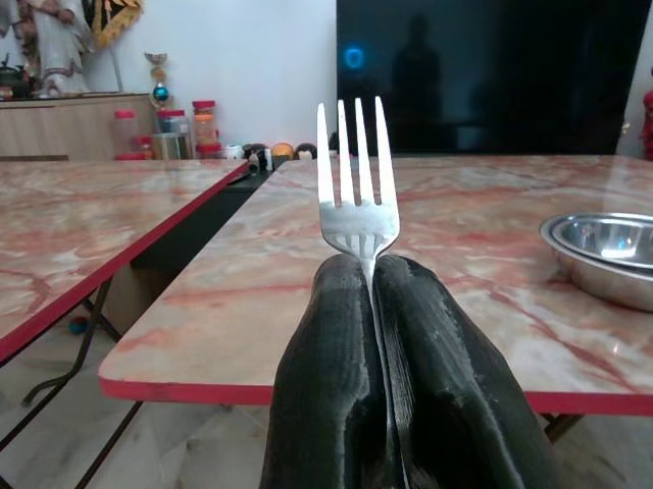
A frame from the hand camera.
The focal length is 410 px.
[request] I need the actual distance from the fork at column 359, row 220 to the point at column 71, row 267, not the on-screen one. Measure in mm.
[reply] Close to 463mm.
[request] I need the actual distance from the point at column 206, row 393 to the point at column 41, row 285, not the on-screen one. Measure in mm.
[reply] Close to 267mm.
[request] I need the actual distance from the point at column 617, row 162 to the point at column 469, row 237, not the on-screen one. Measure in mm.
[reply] Close to 656mm.
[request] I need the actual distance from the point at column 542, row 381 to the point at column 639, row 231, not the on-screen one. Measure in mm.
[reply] Close to 233mm.
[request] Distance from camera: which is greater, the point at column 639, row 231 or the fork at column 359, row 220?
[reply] The point at column 639, row 231 is the more distant one.
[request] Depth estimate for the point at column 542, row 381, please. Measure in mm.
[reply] I'd estimate 266mm.
